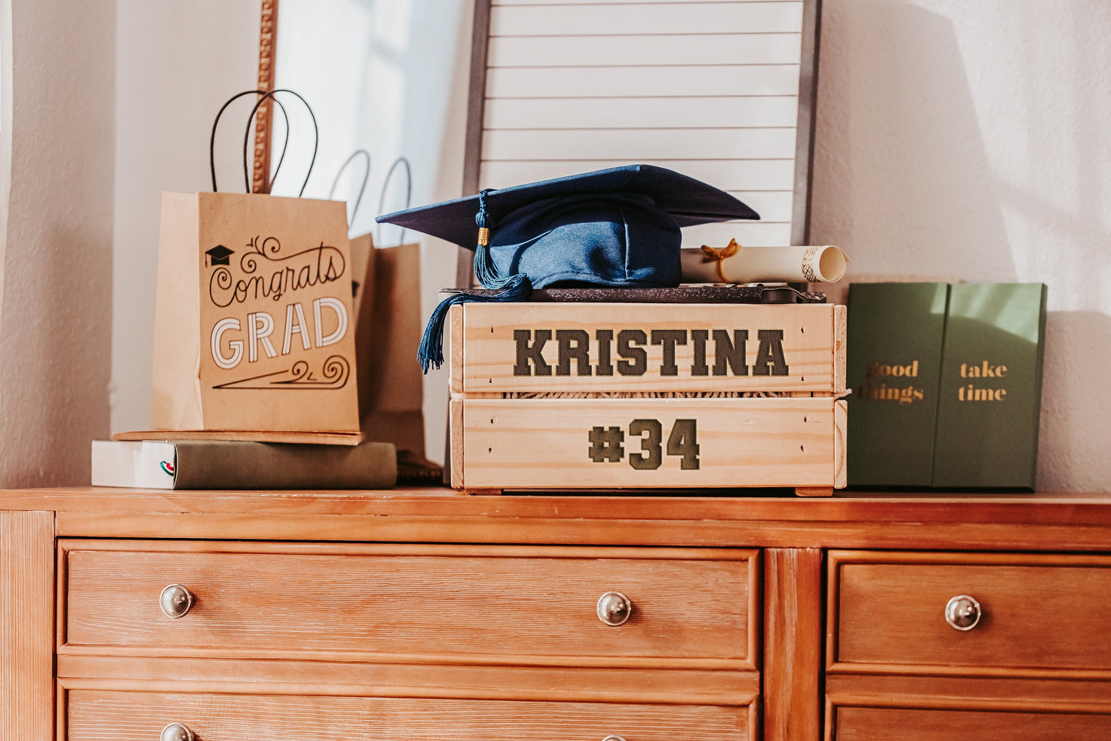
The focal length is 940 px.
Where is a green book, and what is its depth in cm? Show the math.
Position in the image: (991, 387)
Edges: (980, 488), (1000, 285)
Size in pixels = √((1000 - 980)² + (488 - 285)²) = 204 px
True size ≈ 18.8 cm
Distance = focal length × true size / size in pixels = 940 × 18.8 / 204 = 86.6 cm
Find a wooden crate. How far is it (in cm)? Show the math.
Position in the image: (646, 396)
Edges: (452, 396), (839, 396)
Size in pixels = 839 - 452 = 387 px
True size ≈ 29.1 cm
Distance = focal length × true size / size in pixels = 940 × 29.1 / 387 = 70.7 cm
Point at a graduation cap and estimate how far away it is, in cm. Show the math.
Position in the image: (571, 235)
Edges: (381, 221), (754, 211)
Size in pixels = √((754 - 381)² + (221 - 211)²) = 373 px
True size ≈ 29.1 cm
Distance = focal length × true size / size in pixels = 940 × 29.1 / 373 = 73.3 cm
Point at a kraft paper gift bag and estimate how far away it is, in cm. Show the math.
Position in the image: (252, 315)
Edges: (229, 101), (266, 428)
Size in pixels = √((266 - 229)² + (428 - 101)²) = 329 px
True size ≈ 28.3 cm
Distance = focal length × true size / size in pixels = 940 × 28.3 / 329 = 80.9 cm
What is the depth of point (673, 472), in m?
0.710
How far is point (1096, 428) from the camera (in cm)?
91.3
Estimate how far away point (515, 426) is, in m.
0.710
